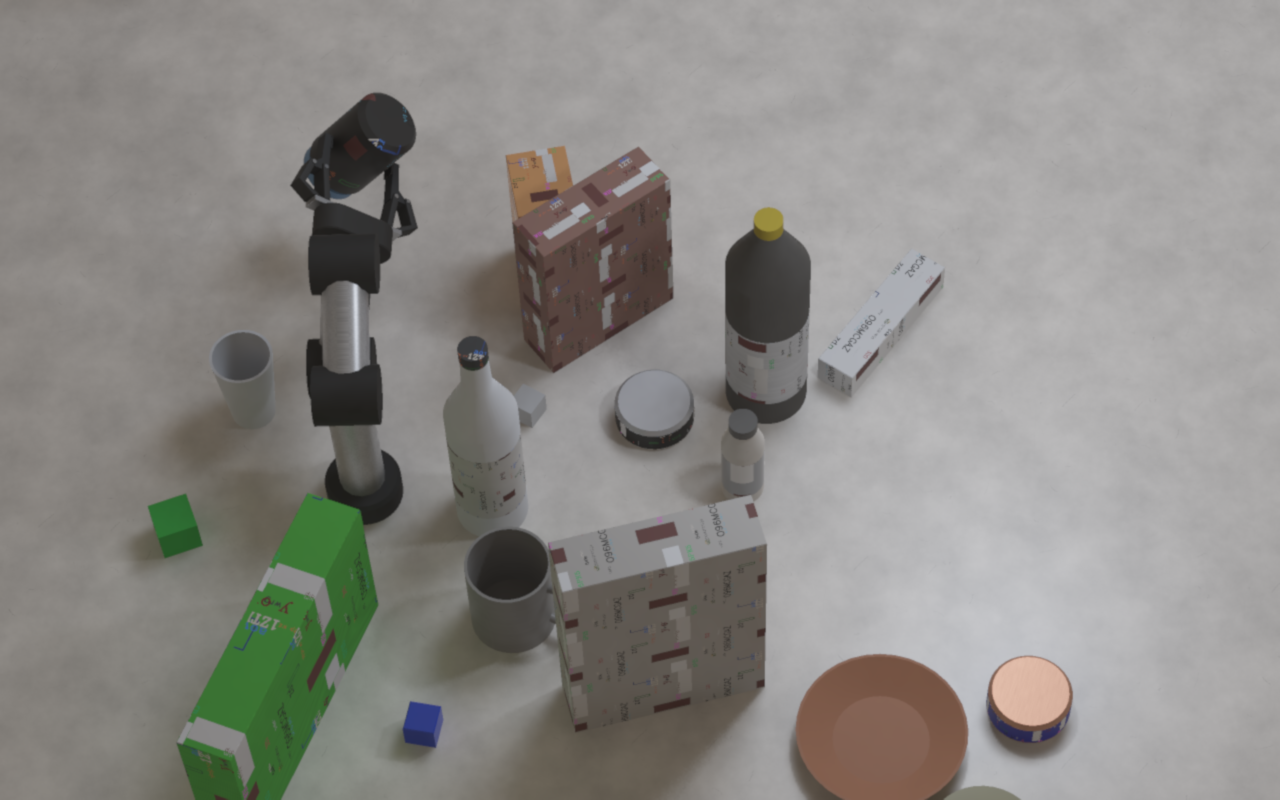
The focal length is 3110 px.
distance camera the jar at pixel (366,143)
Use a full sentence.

In this image, the depth of the jar at pixel (366,143) is roughly 3.28 meters.

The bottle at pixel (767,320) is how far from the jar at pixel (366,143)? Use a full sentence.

distance from the jar at pixel (366,143) to the bottle at pixel (767,320) is roughly 0.47 meters

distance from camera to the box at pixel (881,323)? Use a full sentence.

Seen from the camera, the box at pixel (881,323) lies at a depth of 3.36 meters.

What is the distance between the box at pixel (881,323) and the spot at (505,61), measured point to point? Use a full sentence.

A string stretched from the box at pixel (881,323) to the spot at (505,61) would measure 0.58 meters.

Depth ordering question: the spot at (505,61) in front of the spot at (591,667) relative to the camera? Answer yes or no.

No

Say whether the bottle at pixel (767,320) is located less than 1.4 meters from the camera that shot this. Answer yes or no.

No

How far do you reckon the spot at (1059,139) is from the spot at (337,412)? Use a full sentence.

Going straight from the spot at (1059,139) to the spot at (337,412) covers 0.94 meters.

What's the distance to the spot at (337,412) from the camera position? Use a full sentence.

The spot at (337,412) sits 3.12 meters from the camera.

